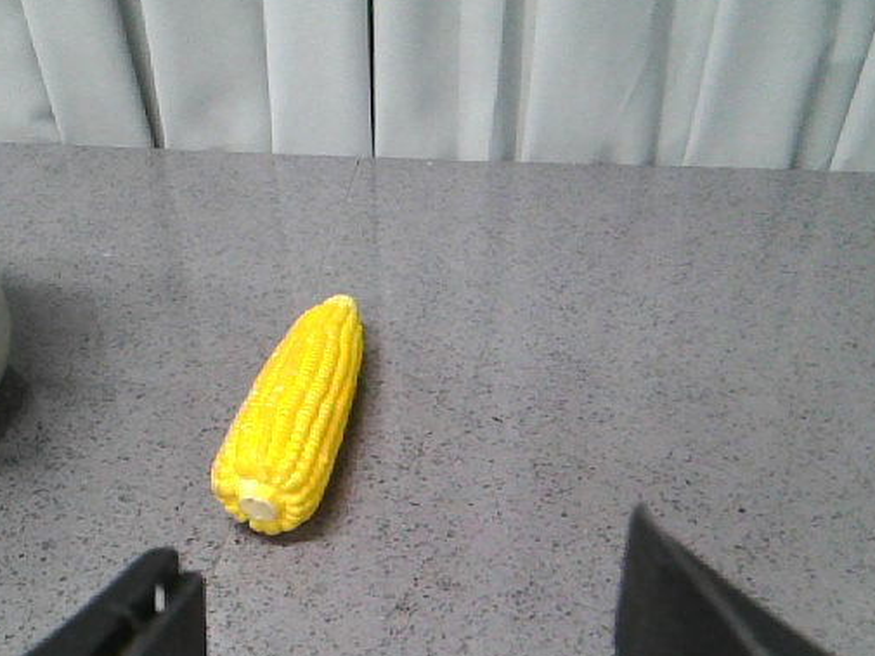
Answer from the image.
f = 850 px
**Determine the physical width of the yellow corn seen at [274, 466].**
Roughly 5 cm.

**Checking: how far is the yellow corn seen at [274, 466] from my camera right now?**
Roughly 37 cm.

